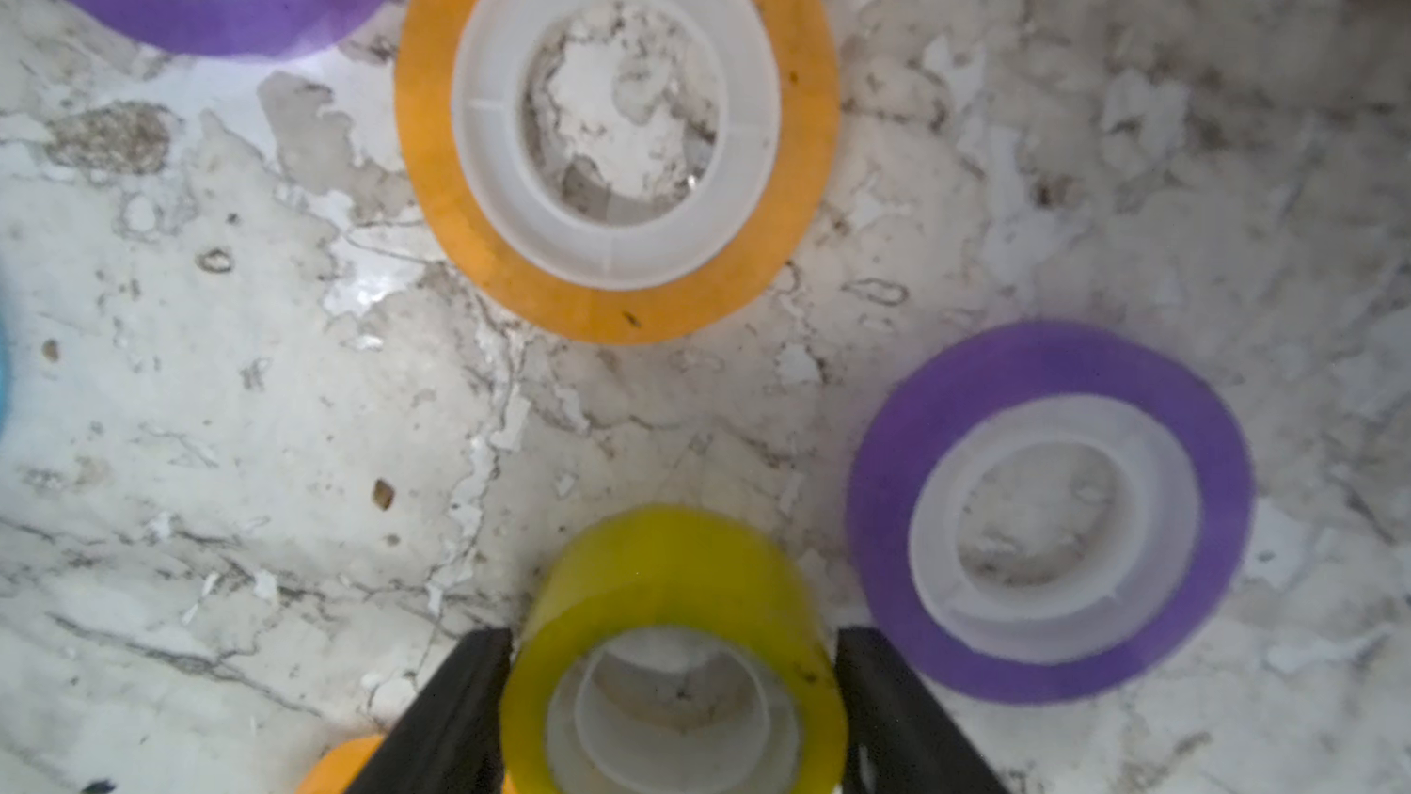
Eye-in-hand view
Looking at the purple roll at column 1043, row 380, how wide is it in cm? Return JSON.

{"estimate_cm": 5.4}

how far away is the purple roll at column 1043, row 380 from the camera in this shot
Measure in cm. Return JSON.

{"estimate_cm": 8.4}

